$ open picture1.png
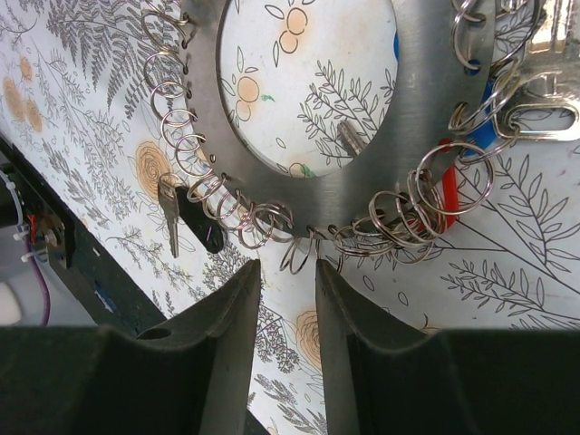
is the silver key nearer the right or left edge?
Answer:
left
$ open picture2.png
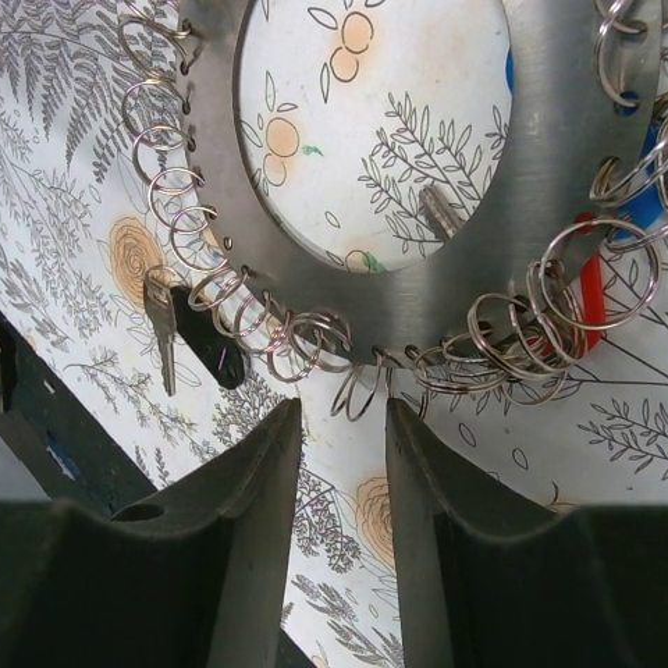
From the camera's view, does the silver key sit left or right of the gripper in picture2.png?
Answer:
left
